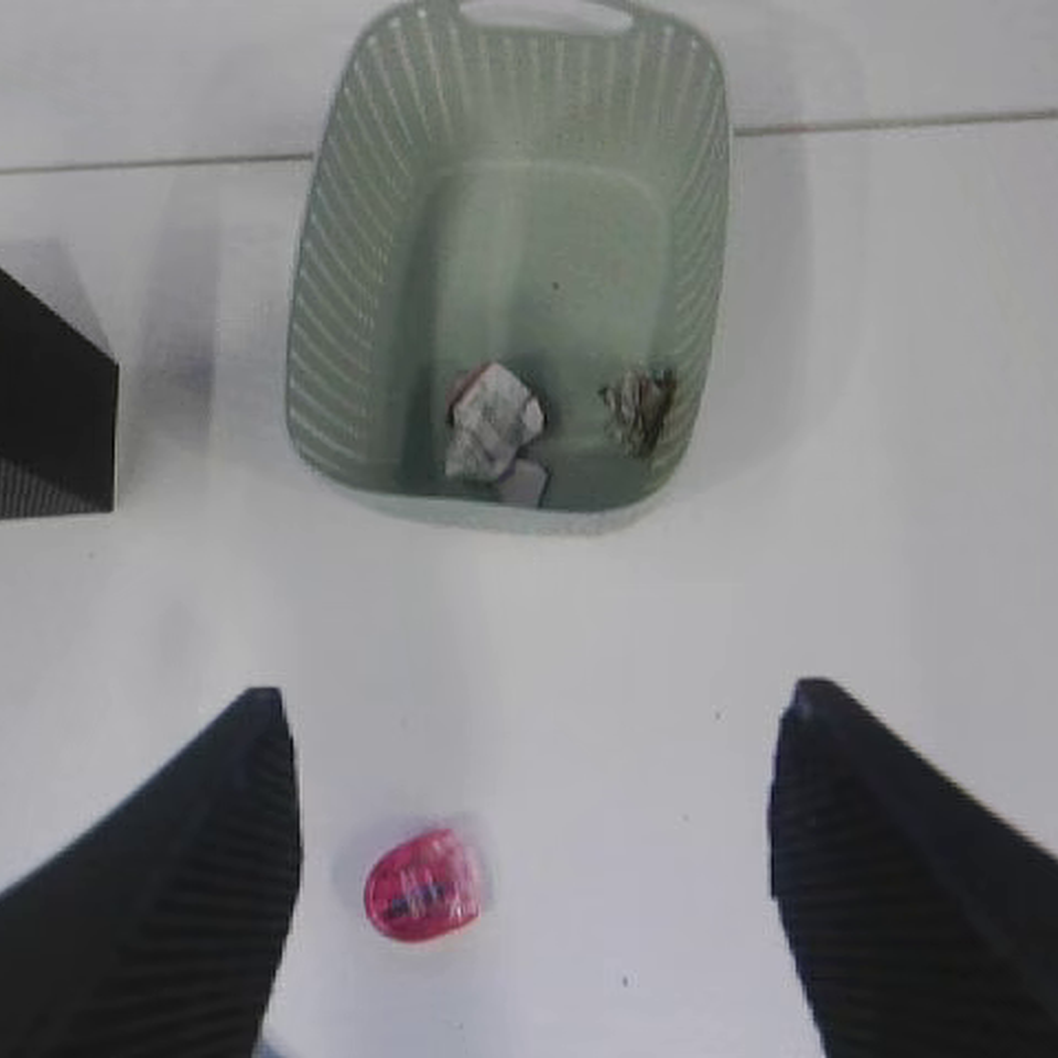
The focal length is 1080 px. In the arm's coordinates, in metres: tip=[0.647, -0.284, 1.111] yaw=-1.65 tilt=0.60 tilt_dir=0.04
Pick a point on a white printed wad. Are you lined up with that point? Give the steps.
White printed wad: at (494, 426)
Spot straight below the gripper: (574, 680)
Error right in the image ≈ -0.031 m
Error up in the image ≈ 0.103 m
Image right, in the arm's axes = (cos(yaw), sin(yaw)) = (cos(-1.65), sin(-1.65)) = (-0.079, -0.997)
Image up, in the arm's axes = (-sin(yaw), cos(yaw)) = (0.997, -0.079)
Move = error right · image right + error up · image up = -0.031 · (-0.079, -0.997) + 0.103 · (0.997, -0.079) = (0.105, 0.023) m
Target = tip + move = (0.647, -0.284) + (0.105, 0.023) = (0.752, -0.261) m
Length of the move = √(0.105² + 0.023²) = 0.107 m
Lined up (within 0.02 m)? 0.107 ≥ 0.02, so no
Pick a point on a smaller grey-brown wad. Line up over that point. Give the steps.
Smaller grey-brown wad: at (640, 408)
Spot straight below the gripper: (574, 680)
Error right in the image ≈ 0.030 m
Error up in the image ≈ 0.114 m
Image right, in the arm's axes = (cos(yaw), sin(yaw)) = (cos(-1.65), sin(-1.65)) = (-0.079, -0.997)
Image up, in the arm's axes = (-sin(yaw), cos(yaw)) = (0.997, -0.079)
Move = error right · image right + error up · image up = 0.030 · (-0.079, -0.997) + 0.114 · (0.997, -0.079) = (0.111, -0.039) m
Target = tip + move = (0.647, -0.284) + (0.111, -0.039) = (0.758, -0.323) m
Length of the move = √(0.111² + (-0.039)²) = 0.118 m
Lined up already (within 0.02 m)? 0.118 ≥ 0.02, so no
